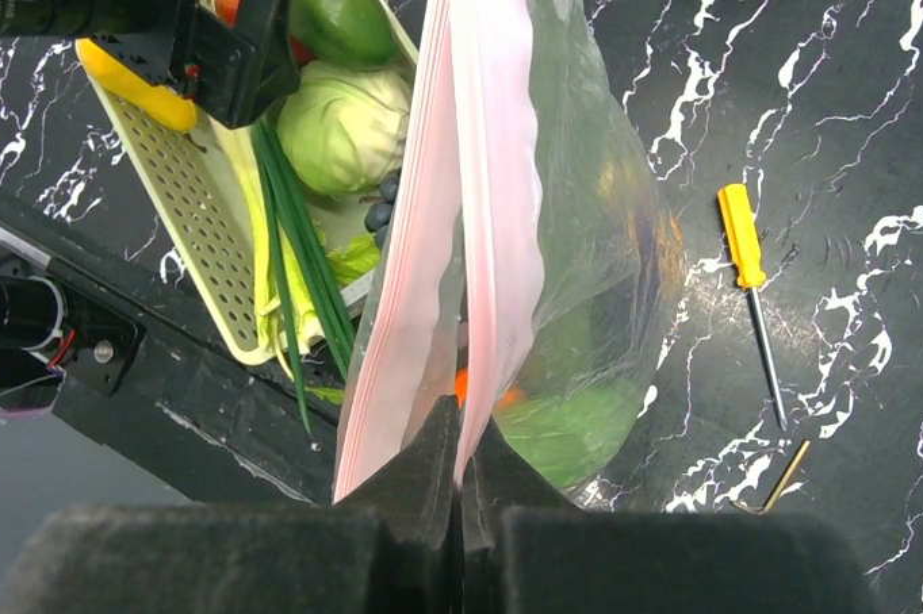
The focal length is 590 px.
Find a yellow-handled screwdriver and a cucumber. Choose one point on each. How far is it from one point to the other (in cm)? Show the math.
Yellow-handled screwdriver: at (734, 195), depth: about 38.2 cm
Cucumber: at (356, 50), depth: about 35.3 cm
Offset in the image plane: about 25.5 cm
Depth offset = 38.2 - 35.3 = 2.9 cm
Straight-line distance = sqrt(offset in the image plane^2 + depth offset^2) = sqrt(25.5^2 + 2.9^2) = 25.7 cm
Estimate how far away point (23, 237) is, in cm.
54.5
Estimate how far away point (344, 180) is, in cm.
38.6
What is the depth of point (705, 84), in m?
0.403
